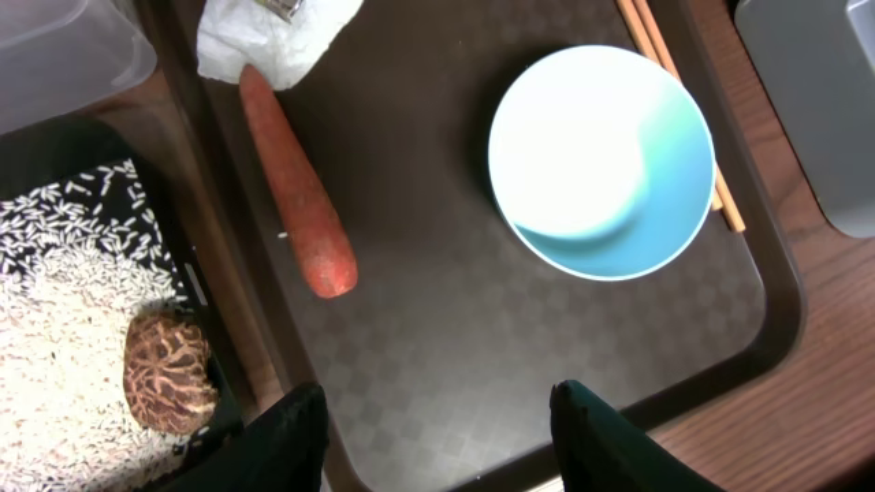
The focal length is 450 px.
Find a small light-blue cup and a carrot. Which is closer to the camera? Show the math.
Small light-blue cup: at (551, 125), depth ≈ 26.4 cm
Carrot: at (311, 220), depth ≈ 22.5 cm
Depths: 22.5 < 26.4
Answer: carrot
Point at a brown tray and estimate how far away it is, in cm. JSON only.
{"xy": [435, 353], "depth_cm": 25.2}
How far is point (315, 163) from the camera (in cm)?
25.3
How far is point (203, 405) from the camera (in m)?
0.221
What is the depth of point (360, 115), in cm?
25.8
